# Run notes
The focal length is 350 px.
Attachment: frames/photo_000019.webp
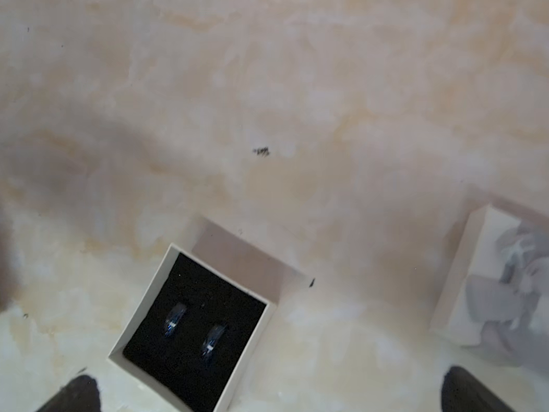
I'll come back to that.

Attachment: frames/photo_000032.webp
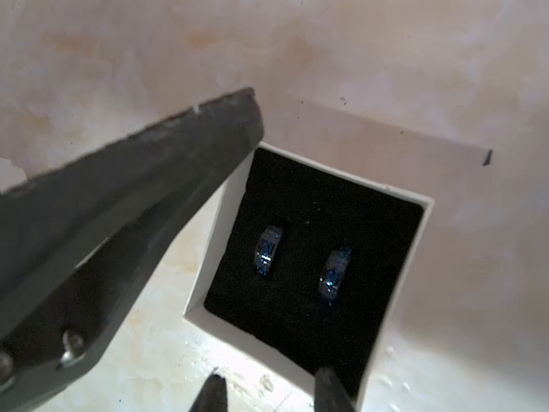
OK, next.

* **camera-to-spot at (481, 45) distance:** 136 mm
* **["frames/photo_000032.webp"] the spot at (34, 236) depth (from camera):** 50 mm
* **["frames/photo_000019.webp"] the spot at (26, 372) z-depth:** 246 mm
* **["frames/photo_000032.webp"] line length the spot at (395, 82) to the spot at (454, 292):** 82 mm
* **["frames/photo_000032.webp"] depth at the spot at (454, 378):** 136 mm
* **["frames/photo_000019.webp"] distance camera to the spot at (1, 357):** 251 mm
